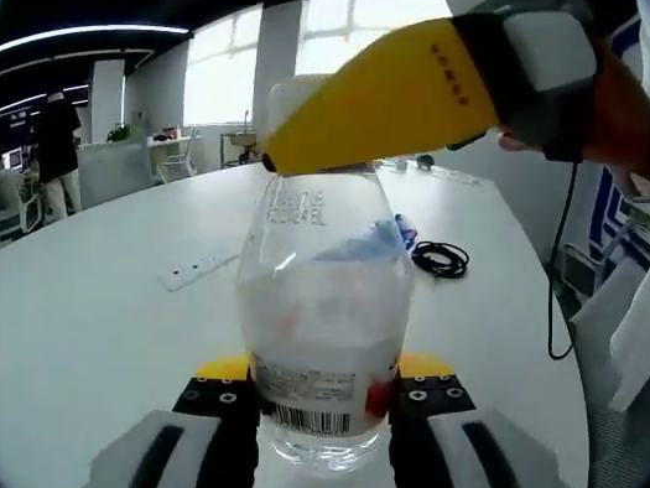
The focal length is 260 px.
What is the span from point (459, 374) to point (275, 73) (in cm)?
329.7

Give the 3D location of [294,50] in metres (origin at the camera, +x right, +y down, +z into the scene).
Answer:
(-0.352, -2.213, 2.373)

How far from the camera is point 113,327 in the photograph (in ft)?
0.762

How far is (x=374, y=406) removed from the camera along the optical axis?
7.9 cm

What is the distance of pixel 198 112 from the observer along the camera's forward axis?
11.369ft

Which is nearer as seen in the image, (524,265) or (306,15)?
(524,265)

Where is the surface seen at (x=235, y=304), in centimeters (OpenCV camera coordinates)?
(-11.3, 7.7, 31.3)

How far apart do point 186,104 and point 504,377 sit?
491.3 cm

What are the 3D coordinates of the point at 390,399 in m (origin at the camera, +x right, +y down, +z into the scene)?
(0.025, 0.059, 0.084)

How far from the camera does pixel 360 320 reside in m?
0.070

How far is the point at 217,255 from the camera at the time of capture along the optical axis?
41.5 cm

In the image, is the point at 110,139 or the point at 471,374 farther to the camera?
the point at 110,139

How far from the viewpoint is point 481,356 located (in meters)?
0.252

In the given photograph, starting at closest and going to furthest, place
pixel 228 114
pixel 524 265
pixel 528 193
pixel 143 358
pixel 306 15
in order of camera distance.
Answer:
pixel 143 358, pixel 524 265, pixel 528 193, pixel 306 15, pixel 228 114

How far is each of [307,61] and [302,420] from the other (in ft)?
10.331

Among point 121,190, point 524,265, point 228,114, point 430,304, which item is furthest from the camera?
point 228,114

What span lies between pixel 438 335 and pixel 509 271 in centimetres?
28.4

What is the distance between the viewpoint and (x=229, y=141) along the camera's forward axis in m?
2.903

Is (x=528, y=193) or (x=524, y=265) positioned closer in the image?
(x=524, y=265)

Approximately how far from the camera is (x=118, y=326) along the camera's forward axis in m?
0.237

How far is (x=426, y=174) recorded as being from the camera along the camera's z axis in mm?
1354

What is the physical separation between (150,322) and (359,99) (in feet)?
1.088

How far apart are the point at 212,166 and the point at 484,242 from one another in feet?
12.082
